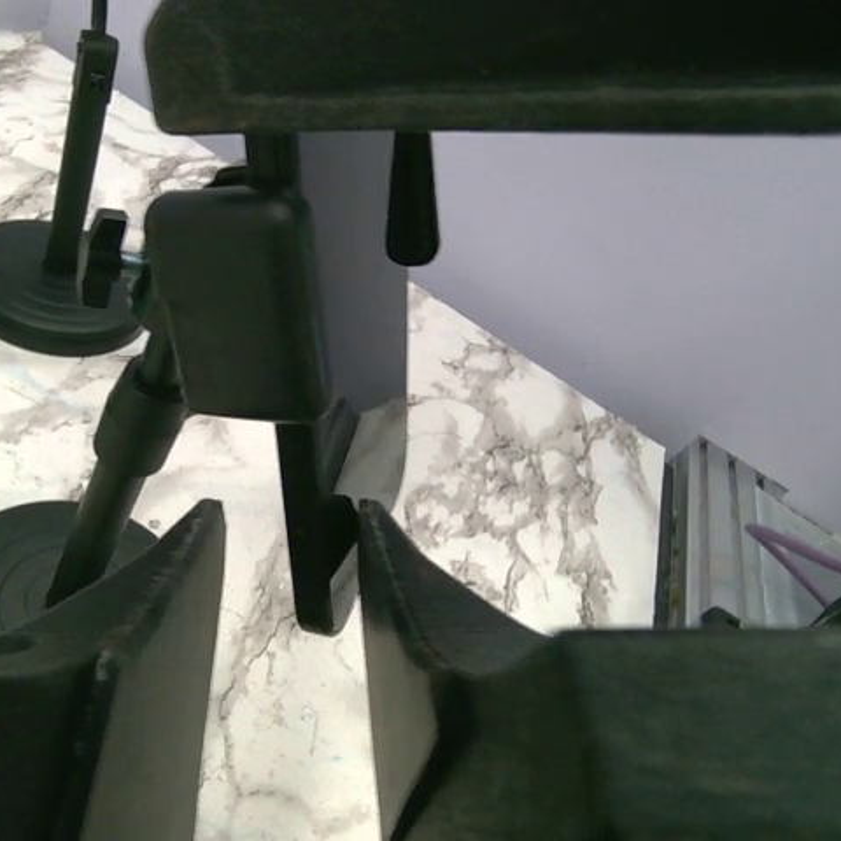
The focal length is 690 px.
Operator: Ignoring left-right and up-down, how far ahead of the fingers along the approach axis is the stand @ column 13, row 270?
A) 238 millimeters B) 137 millimeters
Robot: A
Operator: do i go right to grab the stand @ column 13, row 270?
A) No B) Yes
Robot: A
